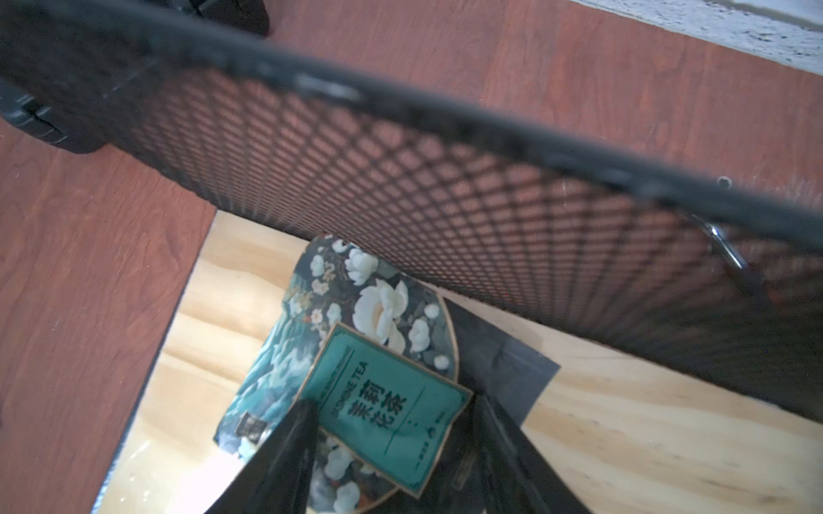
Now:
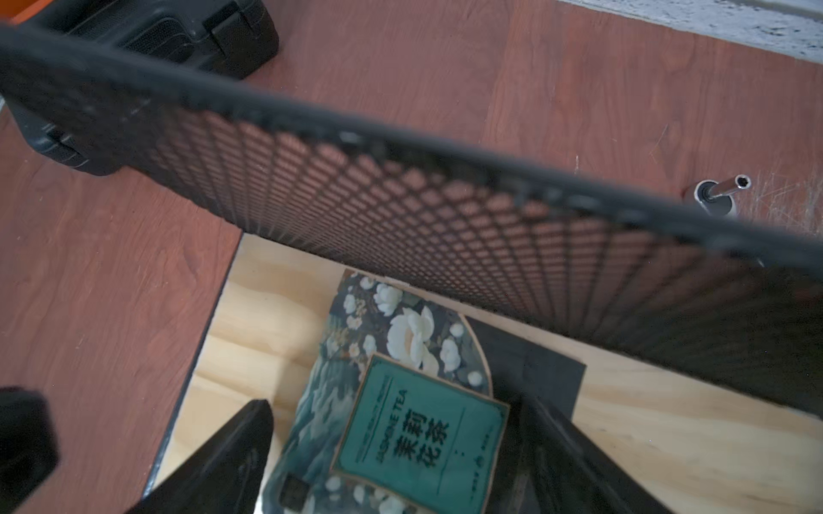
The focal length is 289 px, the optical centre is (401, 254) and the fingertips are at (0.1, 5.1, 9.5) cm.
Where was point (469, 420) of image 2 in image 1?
[427, 398]
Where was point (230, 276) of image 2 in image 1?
[202, 253]
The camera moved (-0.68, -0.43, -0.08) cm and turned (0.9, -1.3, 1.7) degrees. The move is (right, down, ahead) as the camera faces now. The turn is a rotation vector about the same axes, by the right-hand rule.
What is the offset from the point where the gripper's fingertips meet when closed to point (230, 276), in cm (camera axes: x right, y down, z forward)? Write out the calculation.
In image 1: (202, 253)
Lens distortion: small
Without the rotation = (202, 253) rotated by (-0.9, 1.3, -1.7) degrees = (212, 263)
Parallax in x = 212 - 230 = -18 px
Pixels from centre = 212 - 401 = -189 px
Depth = (focal length * move right - pixels from centre * move ahead) / parallax = (289 * (-0.68) - (-189) * (-0.08)) / (-18) = (-196.52 - 15.12) / (-18) = -211.64 / (-18) = 11.8 cm
Right of the camera = (x - centre x) * depth / focal length = (230 - 401) * 11.8 / 289 = -7.0 cm
Down from the camera = (y - centre y) * depth / focal length = (276 - 254) * 11.8 / 289 = 0.9 cm
Offset = (right, down, depth) - fingertips = (-7.0, 0.9, 11.8) - (0.1, 5.1, 9.5) = (-7.1, -4.2, 2.3) cm
Would the fingertips close on that exact spot? no
